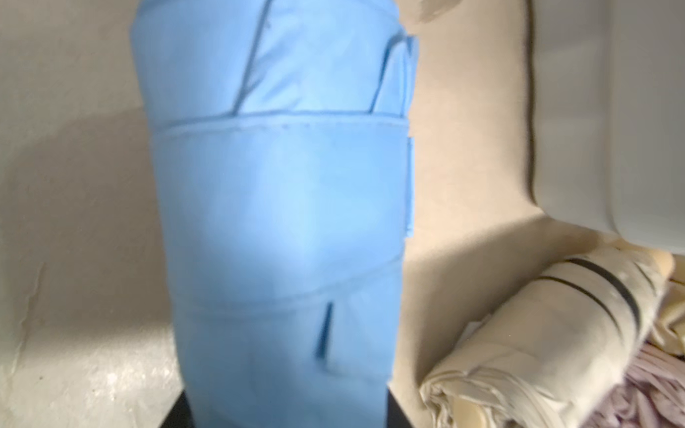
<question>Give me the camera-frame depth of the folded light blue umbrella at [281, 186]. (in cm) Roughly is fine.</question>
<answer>5 cm.</answer>
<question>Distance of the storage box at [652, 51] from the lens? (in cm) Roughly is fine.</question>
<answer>16 cm.</answer>
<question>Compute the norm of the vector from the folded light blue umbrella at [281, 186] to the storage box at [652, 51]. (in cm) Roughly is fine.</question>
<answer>19 cm.</answer>
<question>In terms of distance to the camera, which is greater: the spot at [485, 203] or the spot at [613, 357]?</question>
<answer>The spot at [485, 203].</answer>
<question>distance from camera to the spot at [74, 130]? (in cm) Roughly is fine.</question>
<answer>10 cm.</answer>
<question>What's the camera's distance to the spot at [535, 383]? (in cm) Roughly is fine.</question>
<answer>15 cm.</answer>
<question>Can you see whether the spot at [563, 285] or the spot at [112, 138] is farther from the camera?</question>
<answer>The spot at [563, 285].</answer>
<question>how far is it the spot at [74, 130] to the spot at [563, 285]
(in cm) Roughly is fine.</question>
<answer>22 cm.</answer>
